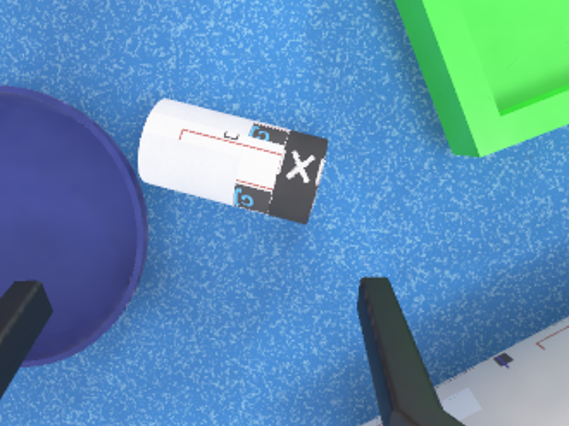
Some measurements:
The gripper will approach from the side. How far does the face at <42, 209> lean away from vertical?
~90 degrees.

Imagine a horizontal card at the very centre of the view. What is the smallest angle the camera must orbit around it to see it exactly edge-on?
~79 degrees.

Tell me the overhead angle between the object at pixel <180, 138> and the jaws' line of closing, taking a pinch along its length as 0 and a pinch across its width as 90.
~15 degrees.

